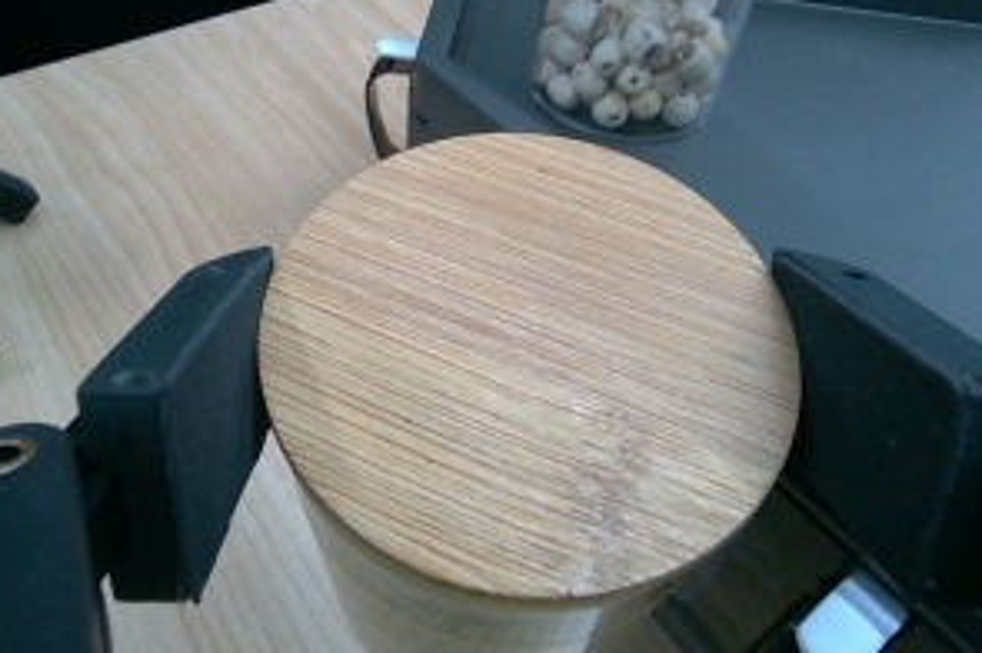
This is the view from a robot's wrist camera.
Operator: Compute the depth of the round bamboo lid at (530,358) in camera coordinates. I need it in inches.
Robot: 3.4 in
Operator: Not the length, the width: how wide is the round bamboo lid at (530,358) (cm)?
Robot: 6.4 cm
